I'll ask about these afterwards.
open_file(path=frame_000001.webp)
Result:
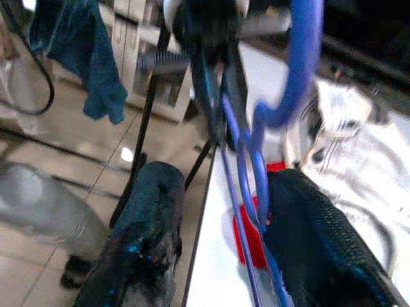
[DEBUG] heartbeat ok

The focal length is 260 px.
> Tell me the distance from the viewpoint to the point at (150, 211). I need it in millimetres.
about 67 millimeters
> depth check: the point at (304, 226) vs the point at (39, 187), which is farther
the point at (39, 187)
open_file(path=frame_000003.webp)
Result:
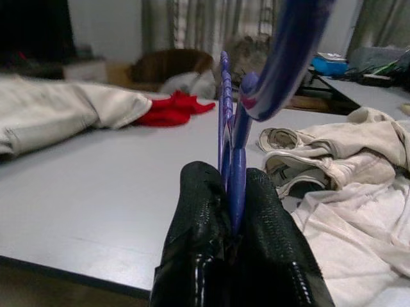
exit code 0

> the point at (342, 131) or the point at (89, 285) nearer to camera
the point at (89, 285)
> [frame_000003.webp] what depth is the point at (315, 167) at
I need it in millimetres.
about 368 millimeters
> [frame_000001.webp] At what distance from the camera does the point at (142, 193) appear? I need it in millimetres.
about 74 millimeters
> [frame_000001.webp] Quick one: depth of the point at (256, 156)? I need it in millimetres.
about 92 millimeters
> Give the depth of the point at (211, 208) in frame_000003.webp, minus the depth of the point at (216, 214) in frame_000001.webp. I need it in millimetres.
-264 millimeters
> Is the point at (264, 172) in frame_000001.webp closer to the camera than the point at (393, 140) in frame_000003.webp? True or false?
true
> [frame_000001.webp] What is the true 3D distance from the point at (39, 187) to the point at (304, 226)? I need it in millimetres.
about 466 millimeters
